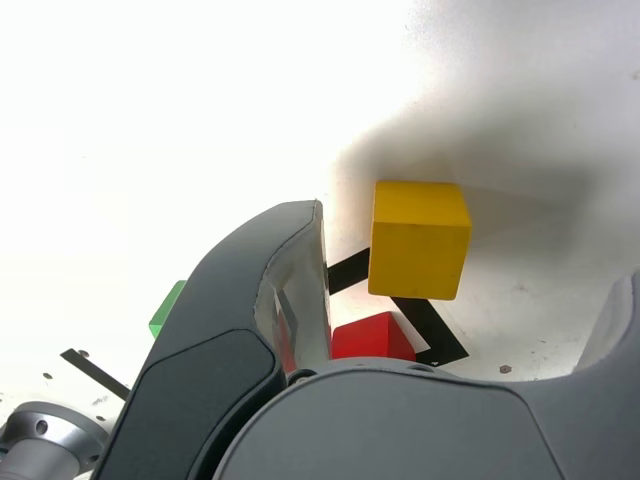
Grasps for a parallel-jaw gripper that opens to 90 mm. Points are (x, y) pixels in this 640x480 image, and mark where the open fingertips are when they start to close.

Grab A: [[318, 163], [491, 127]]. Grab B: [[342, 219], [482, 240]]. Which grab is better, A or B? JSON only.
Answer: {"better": "B", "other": "misses"}

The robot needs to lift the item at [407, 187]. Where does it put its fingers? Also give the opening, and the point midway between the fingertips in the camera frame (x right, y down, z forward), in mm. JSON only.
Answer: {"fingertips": [[348, 221], [478, 230]], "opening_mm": 63, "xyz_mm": [47, -7, 193]}

